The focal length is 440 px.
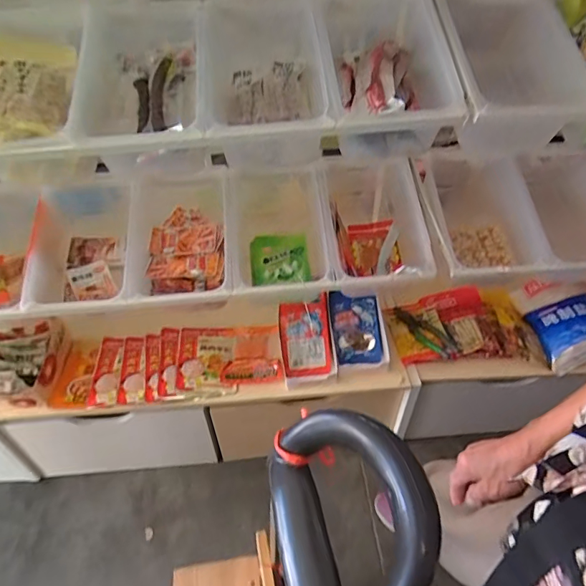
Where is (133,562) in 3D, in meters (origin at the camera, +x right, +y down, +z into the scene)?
(-0.386, 0.653, 1.062)

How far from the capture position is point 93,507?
1119 millimetres

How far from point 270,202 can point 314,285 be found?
391 mm

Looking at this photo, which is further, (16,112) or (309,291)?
(309,291)

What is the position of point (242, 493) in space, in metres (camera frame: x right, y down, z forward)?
(-0.131, 0.522, 1.139)

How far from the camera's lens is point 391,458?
0.306 metres

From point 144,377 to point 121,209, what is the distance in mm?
443

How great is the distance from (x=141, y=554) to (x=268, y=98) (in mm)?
1078

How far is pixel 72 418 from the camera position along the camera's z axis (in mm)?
1015

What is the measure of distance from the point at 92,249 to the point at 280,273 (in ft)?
1.389

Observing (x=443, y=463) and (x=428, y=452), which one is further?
(x=428, y=452)

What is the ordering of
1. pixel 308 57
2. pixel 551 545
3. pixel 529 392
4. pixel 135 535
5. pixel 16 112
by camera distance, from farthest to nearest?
1. pixel 529 392
2. pixel 135 535
3. pixel 308 57
4. pixel 16 112
5. pixel 551 545

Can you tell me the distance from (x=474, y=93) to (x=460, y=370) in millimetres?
632

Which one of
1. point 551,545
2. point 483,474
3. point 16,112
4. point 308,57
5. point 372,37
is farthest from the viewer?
point 372,37

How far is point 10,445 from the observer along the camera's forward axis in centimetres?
107.6

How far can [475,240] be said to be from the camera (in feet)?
3.097

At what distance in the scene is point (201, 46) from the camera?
30.18 inches

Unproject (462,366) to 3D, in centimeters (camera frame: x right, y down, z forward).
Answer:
(40.9, 17.7, 105.9)

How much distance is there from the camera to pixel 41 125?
657 mm

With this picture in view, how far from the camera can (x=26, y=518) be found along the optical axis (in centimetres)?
110.8

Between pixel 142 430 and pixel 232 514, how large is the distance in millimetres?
315

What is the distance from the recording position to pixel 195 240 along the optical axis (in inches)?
36.70

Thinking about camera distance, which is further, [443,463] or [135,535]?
[135,535]
